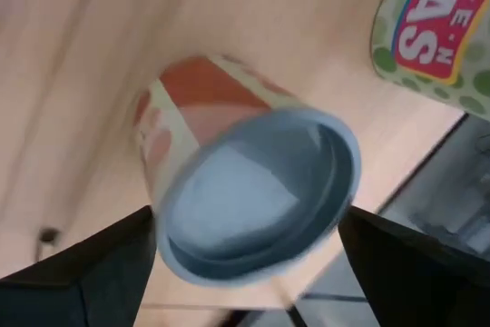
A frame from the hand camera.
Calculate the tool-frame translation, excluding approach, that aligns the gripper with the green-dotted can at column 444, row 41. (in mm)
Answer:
Move the gripper 73 mm to the right and 61 mm up.
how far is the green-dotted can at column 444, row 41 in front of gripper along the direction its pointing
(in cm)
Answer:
Close to 2.5 cm.
